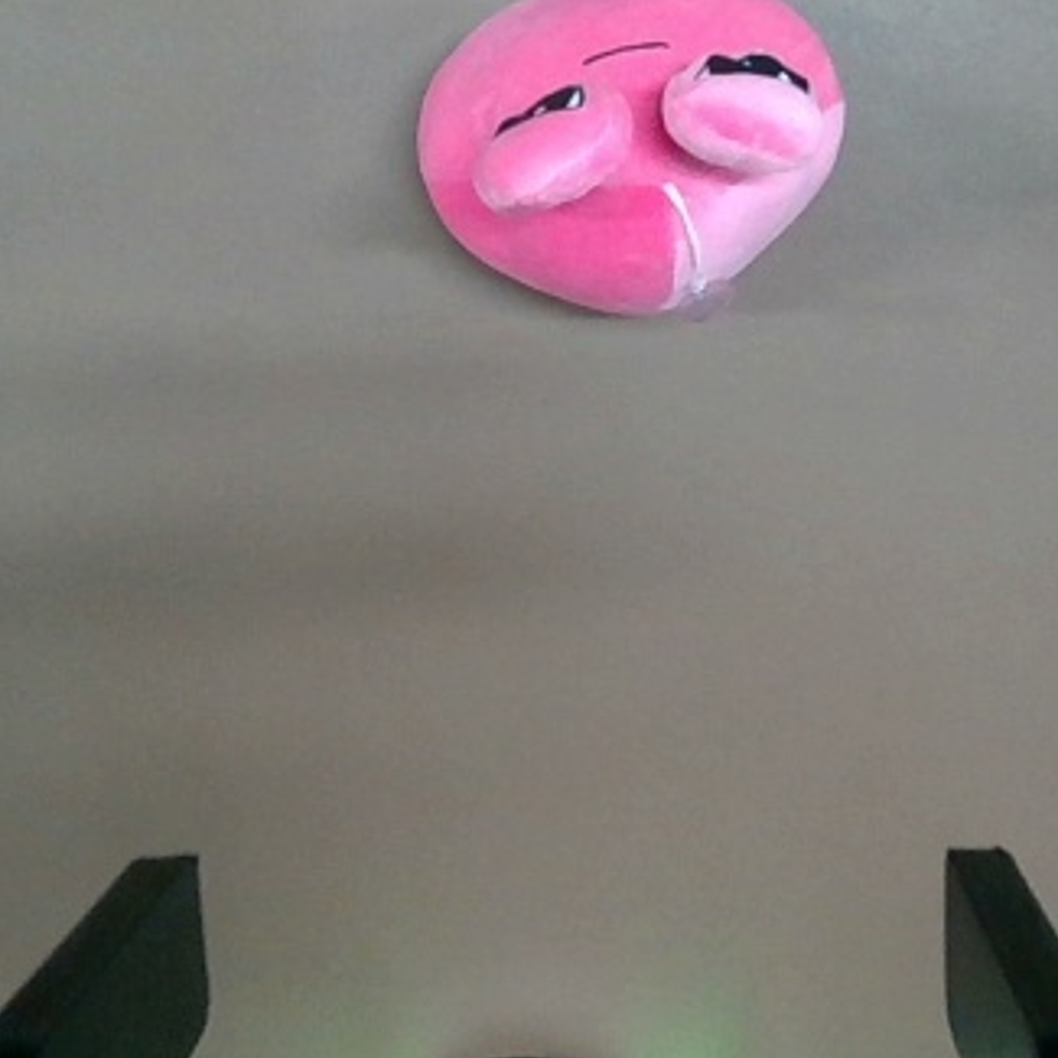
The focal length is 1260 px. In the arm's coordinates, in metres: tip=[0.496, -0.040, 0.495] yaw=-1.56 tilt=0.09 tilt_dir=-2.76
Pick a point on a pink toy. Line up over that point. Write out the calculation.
Pink toy: pixel (639, 122)
Spot straight below the gripper: (596, 337)
Gap right in the image ≈ 0.020 m
Gap up in the image ≈ 0.104 m
Image right, in the arm's axes = (cos(yaw), sin(yaw)) = (cos(-1.56), sin(-1.56)) = (0.011, -1.000)
Image up, in the arm's axes = (-sin(yaw), cos(yaw)) = (1.000, 0.011)
Move = gap right · image right + gap up · image up = 0.020 · (0.011, -1.000) + 0.104 · (1.000, 0.011) = (0.104, -0.019) m
Goal = tip + move = (0.496, -0.040) + (0.104, -0.019) = (0.600, -0.059) m
Distance to move = √(0.104² + (-0.019)²) = 0.106 m
Already lined up (within 0.02 m)? 0.106 ≥ 0.02, so no
